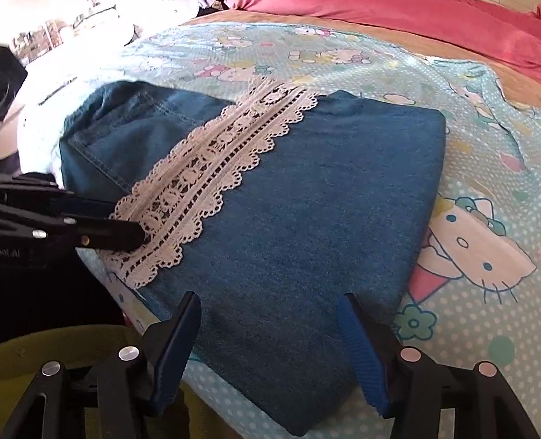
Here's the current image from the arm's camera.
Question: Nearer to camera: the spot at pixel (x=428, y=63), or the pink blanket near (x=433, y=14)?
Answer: I'd say the spot at pixel (x=428, y=63).

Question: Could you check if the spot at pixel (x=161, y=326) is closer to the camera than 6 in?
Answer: yes

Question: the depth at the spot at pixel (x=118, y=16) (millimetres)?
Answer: Roughly 1131 mm from the viewpoint.

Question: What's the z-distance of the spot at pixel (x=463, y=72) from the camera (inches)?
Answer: Somewhere near 12.7 in.

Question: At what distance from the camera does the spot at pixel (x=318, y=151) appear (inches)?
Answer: Close to 7.1 in.

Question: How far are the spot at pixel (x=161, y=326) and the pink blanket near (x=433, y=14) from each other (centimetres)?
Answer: It comes to 83.6 cm.

